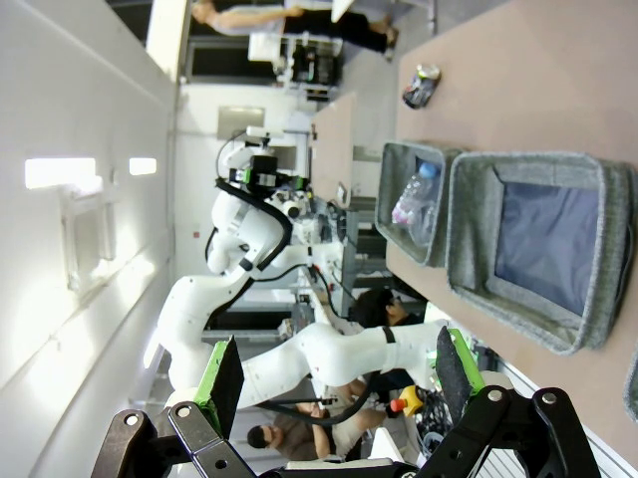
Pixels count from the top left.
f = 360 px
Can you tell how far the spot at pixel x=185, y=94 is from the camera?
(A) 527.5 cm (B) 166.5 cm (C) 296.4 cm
(A)
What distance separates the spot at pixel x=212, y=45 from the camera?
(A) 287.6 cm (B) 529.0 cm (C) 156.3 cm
(B)
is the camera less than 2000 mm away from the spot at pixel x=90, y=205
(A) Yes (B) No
(B)
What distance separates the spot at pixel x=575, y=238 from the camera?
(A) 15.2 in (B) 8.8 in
(A)
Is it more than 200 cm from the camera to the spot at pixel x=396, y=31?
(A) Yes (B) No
(A)
